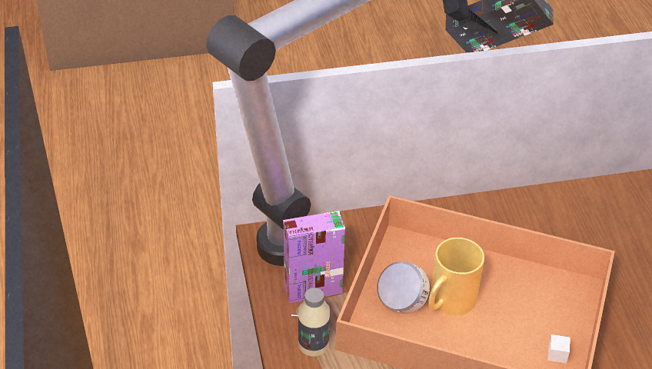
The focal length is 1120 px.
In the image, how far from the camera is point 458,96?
2121mm

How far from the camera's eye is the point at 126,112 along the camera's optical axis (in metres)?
3.376

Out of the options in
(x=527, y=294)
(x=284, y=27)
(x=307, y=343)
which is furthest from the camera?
(x=527, y=294)

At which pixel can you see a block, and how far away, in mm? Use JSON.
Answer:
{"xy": [559, 348], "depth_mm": 1803}

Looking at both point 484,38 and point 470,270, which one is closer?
point 470,270

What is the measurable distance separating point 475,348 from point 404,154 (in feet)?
1.638

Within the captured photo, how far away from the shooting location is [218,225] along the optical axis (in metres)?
3.054

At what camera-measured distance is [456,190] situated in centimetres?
230.6

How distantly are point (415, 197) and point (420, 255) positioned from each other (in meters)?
0.333

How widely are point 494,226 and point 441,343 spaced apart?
0.779ft

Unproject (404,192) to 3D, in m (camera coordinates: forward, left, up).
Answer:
(2.279, -0.159, -0.016)

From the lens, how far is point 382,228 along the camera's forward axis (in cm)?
197.4

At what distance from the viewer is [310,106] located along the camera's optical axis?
206.3cm

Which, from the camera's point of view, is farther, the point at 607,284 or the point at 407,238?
the point at 407,238

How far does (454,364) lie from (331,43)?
202.6cm

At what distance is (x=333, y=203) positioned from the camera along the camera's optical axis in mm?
2259

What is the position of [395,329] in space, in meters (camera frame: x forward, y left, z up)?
(1.862, -0.116, -0.242)

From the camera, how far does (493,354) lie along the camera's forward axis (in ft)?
6.005

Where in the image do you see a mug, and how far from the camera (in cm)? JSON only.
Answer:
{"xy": [453, 284], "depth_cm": 183.2}
